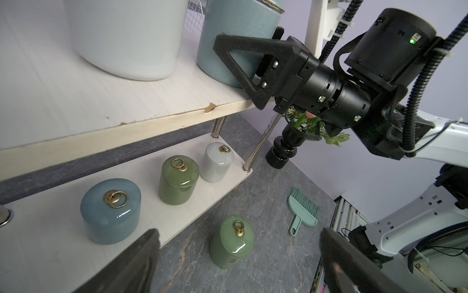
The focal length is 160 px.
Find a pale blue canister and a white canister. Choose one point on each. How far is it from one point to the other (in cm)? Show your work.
Pale blue canister: at (111, 203), depth ≈ 23.9 cm
White canister: at (218, 158), depth ≈ 39.6 cm
Difference across the image ≈ 14.8 cm
Depth difference = 39.6 - 23.9 = 15.7 cm
Distance = sqrt(difference across the image^2 + depth difference^2) = sqrt(14.8^2 + 15.7^2) = 21.6 cm
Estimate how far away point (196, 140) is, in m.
0.529
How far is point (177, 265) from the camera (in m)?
0.345
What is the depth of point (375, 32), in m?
0.171
